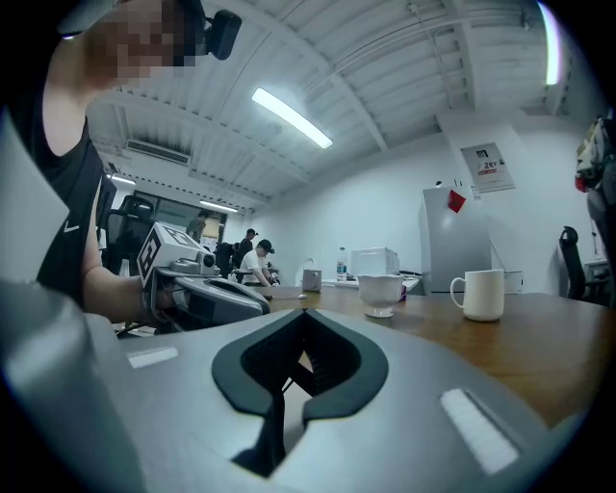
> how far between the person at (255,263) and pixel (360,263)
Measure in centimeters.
138
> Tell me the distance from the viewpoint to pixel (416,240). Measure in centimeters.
150
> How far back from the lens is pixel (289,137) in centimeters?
211
